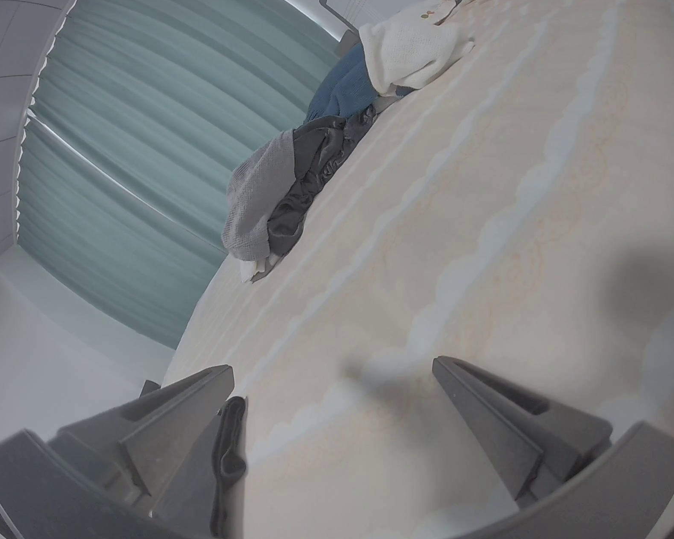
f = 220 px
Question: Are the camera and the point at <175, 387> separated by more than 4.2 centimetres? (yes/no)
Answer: Yes

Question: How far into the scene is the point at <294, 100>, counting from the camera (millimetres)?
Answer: 1167 millimetres

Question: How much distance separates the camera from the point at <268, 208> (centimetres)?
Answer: 30.2 centimetres

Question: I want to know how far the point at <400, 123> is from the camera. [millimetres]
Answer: 228 millimetres

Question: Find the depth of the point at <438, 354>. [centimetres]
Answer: 8.0 centimetres

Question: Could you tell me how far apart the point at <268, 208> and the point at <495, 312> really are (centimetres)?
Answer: 29.6 centimetres

